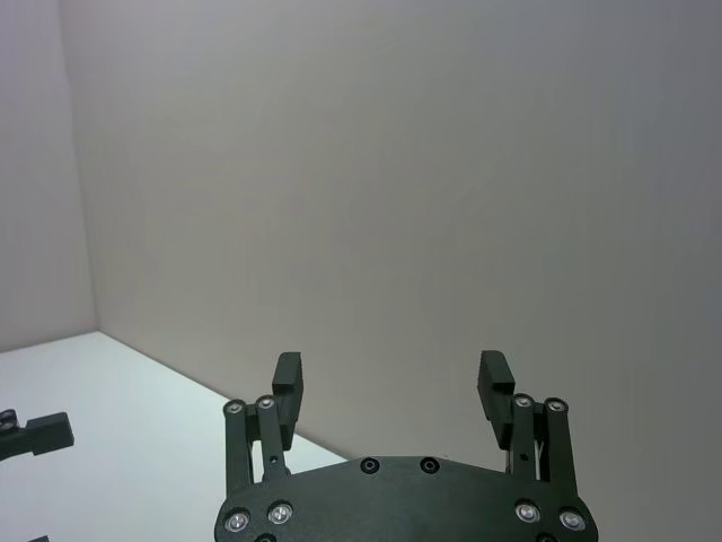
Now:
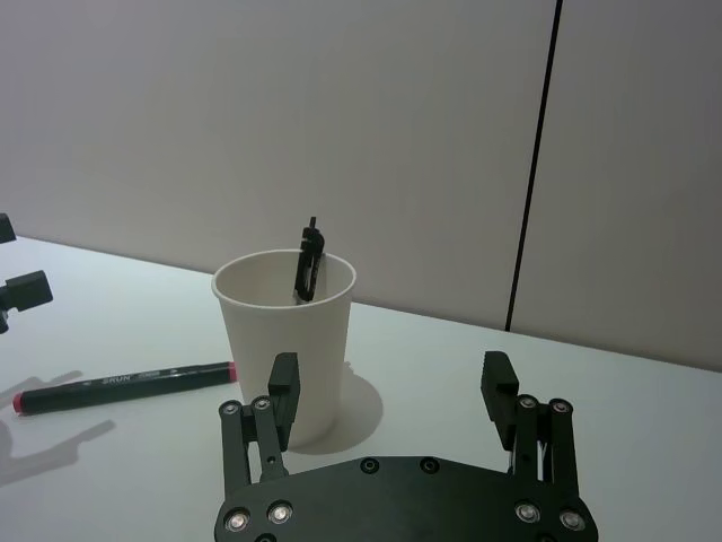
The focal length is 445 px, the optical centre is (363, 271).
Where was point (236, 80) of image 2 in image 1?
[373, 232]
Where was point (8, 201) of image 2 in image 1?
[158, 331]
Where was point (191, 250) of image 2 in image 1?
[308, 415]
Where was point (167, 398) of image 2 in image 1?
out of view
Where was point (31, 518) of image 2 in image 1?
out of view
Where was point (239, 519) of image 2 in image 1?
on the gripper
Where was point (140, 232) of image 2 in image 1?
[260, 383]
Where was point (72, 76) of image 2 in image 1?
[220, 221]
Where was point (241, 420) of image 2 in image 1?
on the gripper
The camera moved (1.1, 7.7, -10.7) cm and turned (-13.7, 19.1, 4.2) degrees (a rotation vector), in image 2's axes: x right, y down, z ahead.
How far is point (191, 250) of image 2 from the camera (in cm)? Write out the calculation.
Same point in image 1: (308, 415)
Lens distortion: small
Without the rotation = (308, 415) rotated by (13.7, -19.1, -4.2) degrees = (159, 321)
Shift in y = 321 − 250 = 71 px
Pixels from centre = 321 − 271 = 50 px
Depth = (focal length × move down − pixels from centre × move ahead) ÷ shift = (445 × 7.7 − 50 × (-10.7)) ÷ 71 = (3426.5 − (-535)) ÷ 71 = 3961.5 ÷ 71 = 55.8 cm
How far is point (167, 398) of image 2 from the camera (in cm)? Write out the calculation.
Same point in image 1: out of view, so can't triangulate
Depth ≈ 33.8 cm
